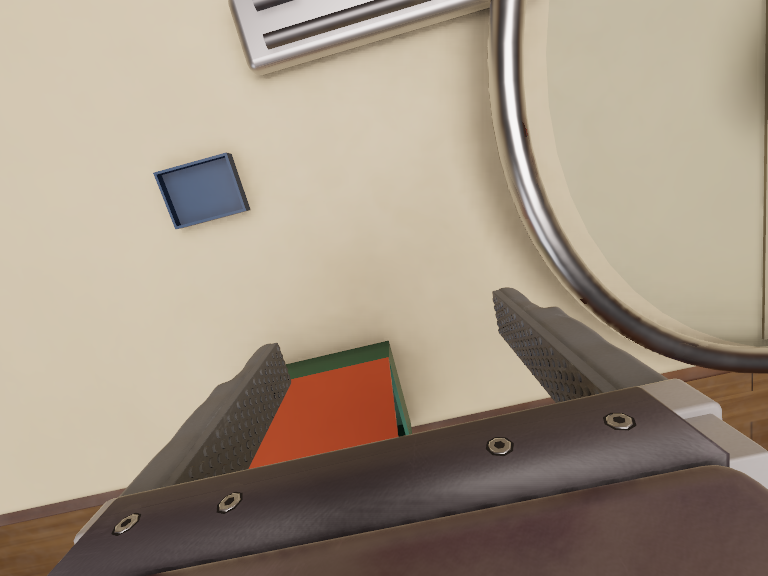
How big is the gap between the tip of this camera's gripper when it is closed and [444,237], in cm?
14.8

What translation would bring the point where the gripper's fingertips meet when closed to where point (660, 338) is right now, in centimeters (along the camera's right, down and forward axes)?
(21.1, 1.3, 9.2)

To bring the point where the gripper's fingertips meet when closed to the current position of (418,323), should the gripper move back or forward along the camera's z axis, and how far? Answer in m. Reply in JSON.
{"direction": "forward", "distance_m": 0.141}

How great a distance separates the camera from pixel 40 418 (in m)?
0.35

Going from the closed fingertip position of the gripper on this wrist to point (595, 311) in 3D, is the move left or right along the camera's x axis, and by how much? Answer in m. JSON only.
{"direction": "right", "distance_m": 0.158}

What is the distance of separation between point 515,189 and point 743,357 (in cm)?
23.4

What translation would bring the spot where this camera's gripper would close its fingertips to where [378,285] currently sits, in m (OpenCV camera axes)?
(-0.007, -0.028, 0.132)

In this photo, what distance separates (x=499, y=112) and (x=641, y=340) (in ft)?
0.67

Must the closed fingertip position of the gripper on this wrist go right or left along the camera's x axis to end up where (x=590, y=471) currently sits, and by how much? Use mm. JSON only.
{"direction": "right", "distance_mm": 29}

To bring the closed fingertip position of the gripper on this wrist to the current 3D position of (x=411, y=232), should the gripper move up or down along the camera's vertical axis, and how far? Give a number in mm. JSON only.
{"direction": "up", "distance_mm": 73}

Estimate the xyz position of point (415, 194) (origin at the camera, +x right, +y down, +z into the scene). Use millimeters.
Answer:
(26, -77, 296)

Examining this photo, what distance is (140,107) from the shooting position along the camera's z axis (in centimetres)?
28.1

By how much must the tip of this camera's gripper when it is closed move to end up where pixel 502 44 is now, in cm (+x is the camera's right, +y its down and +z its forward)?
(7.1, -17.5, 3.6)

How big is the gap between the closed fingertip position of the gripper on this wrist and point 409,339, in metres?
0.15

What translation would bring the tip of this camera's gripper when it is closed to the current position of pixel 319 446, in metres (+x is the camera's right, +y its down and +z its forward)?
(-0.045, 0.080, 0.054)

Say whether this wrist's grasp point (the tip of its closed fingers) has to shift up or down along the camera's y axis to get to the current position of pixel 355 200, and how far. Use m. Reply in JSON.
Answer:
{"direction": "up", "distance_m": 0.098}

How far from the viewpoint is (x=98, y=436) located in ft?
1.17

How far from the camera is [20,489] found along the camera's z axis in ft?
1.23

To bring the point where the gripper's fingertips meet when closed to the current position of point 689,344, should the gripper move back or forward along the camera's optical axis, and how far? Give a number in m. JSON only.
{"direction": "forward", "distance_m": 0.096}
